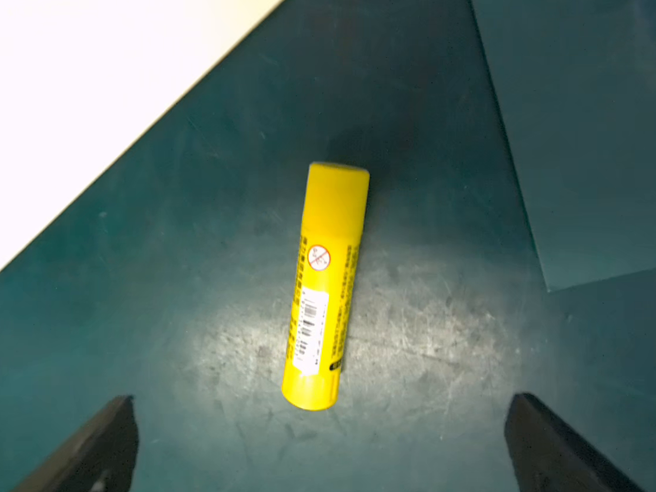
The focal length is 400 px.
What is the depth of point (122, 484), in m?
0.093
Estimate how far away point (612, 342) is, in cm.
16.7
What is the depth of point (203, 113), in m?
0.196
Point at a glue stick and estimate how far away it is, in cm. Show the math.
Position in the image: (336, 185)
Opposite edges: (307, 409), (340, 164)
Size in the image = sqrt((340 - 307)**2 + (409 - 164)**2) = 247 px
Actual size ~ 9.8 cm
Depth = focal length * actual size / size in the image = 400 * 9.8 / 247 = 15.9 cm
